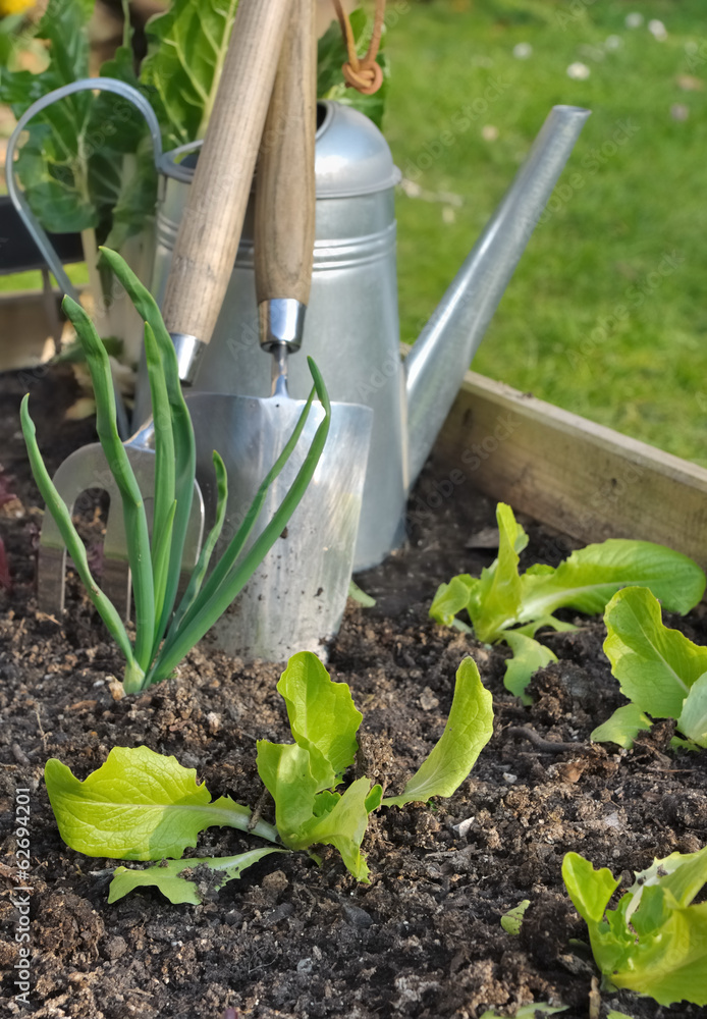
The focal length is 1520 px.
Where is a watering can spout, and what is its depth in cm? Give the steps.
Pixel: (481, 286)
Edge pixels: (411, 485), (569, 106)
Size in pixels = √((569 − 411)² + (485 − 106)²) = 411 px
True size ≈ 22.2 cm
Depth = focal length × true size ÷ size in pixels = 1520 × 22.2 ÷ 411 = 82.1 cm
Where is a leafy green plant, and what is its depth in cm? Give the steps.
Pixel: (289, 773)
Edge pixels: (63, 838), (491, 728)
Size in pixels = √((491 − 63)² + (838 − 728)²) = 442 px
True size ≈ 16.8 cm
Depth = focal length × true size ÷ size in pixels = 1520 × 16.8 ÷ 442 = 57.8 cm
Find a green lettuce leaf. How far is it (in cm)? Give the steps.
Pixel: (139, 806)
Edge pixels: (49, 798), (275, 833)
Size in pixels = √((275 − 49)² + (833 − 798)²) = 229 px
True size ≈ 8.7 cm
Depth = focal length × true size ÷ size in pixels = 1520 × 8.7 ÷ 229 = 57.7 cm
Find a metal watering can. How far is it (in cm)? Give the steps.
Pixel: (355, 295)
Edge pixels: (29, 111), (469, 360)
Size in pixels = √((469 − 29)² + (360 − 111)²) = 506 px
True size ≈ 26.0 cm
Depth = focal length × true size ÷ size in pixels = 1520 × 26.0 ÷ 506 = 78.1 cm
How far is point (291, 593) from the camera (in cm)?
71.0
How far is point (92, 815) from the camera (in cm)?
57.0
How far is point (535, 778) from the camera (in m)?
0.628
